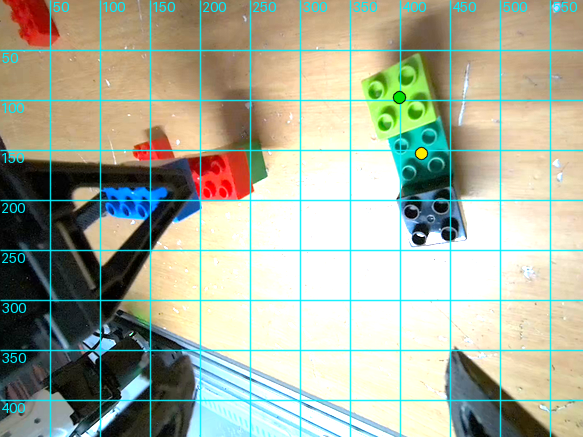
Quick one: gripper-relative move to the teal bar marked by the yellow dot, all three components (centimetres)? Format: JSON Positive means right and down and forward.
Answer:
{"right_cm": 6.2, "down_cm": -4.2, "forward_cm": 9.9}
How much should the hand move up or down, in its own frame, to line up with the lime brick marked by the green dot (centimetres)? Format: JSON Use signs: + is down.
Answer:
{"down_cm": -7.2}
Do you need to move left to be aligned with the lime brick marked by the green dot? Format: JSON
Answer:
{"estimate": false}
